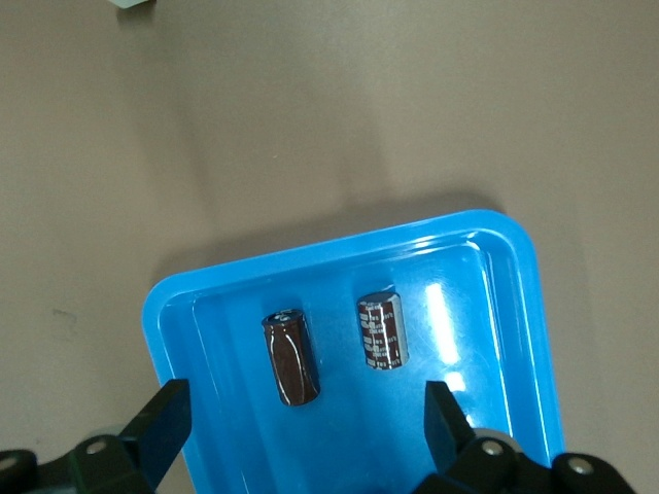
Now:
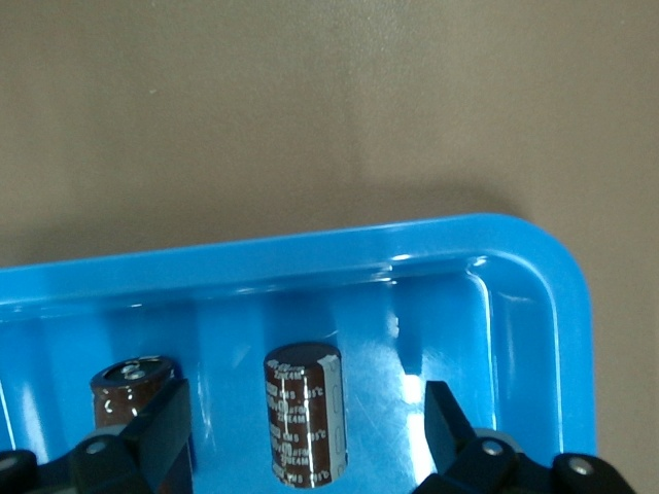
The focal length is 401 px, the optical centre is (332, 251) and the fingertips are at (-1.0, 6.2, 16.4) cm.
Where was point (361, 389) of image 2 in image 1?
[412, 317]
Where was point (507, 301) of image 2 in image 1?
[491, 256]
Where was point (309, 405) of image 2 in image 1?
[385, 323]
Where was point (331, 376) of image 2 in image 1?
[396, 306]
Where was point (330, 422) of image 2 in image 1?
[398, 332]
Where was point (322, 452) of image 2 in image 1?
[395, 348]
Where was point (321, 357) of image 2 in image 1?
[390, 297]
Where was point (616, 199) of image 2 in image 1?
[554, 190]
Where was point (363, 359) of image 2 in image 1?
[411, 299]
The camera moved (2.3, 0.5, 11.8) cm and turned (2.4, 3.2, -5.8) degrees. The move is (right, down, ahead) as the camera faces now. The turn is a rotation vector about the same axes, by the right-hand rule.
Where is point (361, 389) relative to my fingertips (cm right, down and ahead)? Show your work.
Match in image 1: (412, 317)
Lens distortion: small
Corrected for the turn = (412, 317) rotated by (-2.4, -3.2, 5.8) degrees = (382, 340)
Disparity in y = 340 − 389 = -49 px
Pixels from centre = 340 − 251 = 89 px
Depth = (focal length × move down − pixels from centre × move ahead) / disparity = (401 × 0.5 − 89 × 11.8) / (-49) = (200.5 − 1050.2) / (-49) = -849.7 / (-49) = 17.3 cm
Right of the camera = (x − centre x) × depth / focal length = (361 − 332) × 17.3 / 401 = 1.3 cm
Down from the camera = (y − centre y) × depth / focal length = (389 − 251) × 17.3 / 401 = 6.0 cm
Offset = (right, down, depth) − fingertips = (1.3, 6.0, 17.3) − (-1.0, 6.2, 16.4) = (2.3, -0.2, 0.9) cm
Is that point where the fingertips would close? maybe
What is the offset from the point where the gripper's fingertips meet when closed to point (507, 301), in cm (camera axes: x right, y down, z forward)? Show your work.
Match in image 1: (491, 256)
Lens distortion: small
Corrected for the turn = (491, 256) rotated by (-2.4, -3.2, 5.8) degrees = (464, 287)
Disparity in x = 464 − 507 = -43 px
Pixels from centre = 464 − 332 = 132 px
Depth = (focal length × move right − pixels from centre × move ahead) / disparity = (401 × 2.3 − 132 × 11.8) / (-43) = (922.3 − 1557.6) / (-43) = -635.3 / (-43) = 14.8 cm
Right of the camera = (x − centre x) × depth / focal length = (507 − 332) × 14.8 / 401 = 6.5 cm
Down from the camera = (y − centre y) × depth / focal length = (301 − 251) × 14.8 / 401 = 1.8 cm
Offset = (right, down, depth) − fingertips = (6.5, 1.8, 14.8) − (-1.0, 6.2, 16.4) = (7.5, -4.4, -1.6) cm
Is that point where the fingertips would close? no
